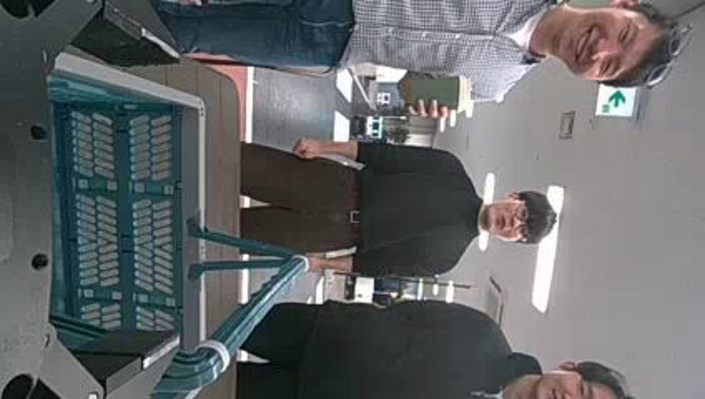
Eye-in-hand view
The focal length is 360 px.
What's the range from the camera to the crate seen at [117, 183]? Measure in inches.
Around 14.4 in.
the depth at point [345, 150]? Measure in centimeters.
Around 136.2 cm.
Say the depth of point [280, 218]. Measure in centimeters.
Roughly 138.1 cm.
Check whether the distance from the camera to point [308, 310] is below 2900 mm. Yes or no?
Yes
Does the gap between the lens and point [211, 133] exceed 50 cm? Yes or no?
Yes
